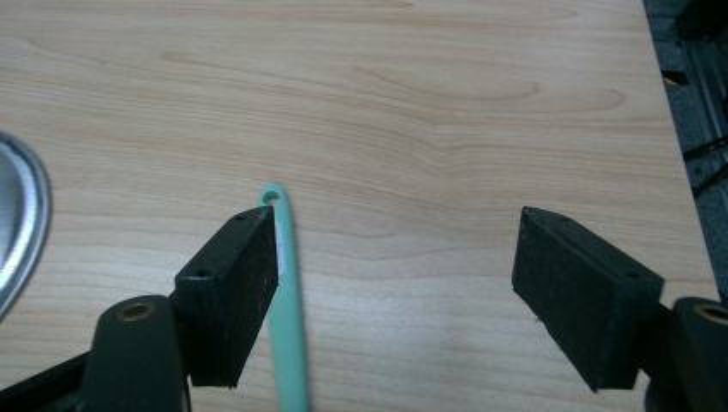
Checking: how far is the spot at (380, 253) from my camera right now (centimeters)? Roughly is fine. 16 cm, roughly.
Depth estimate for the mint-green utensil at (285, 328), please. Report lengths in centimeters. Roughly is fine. About 15 cm from the camera.
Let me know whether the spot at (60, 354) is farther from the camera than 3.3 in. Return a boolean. true
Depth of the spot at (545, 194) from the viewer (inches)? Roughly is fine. It's roughly 7 in from the lens.
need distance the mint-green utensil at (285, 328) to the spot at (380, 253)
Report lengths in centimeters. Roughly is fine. I get 5 cm.
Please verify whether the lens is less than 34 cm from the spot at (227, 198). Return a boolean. true
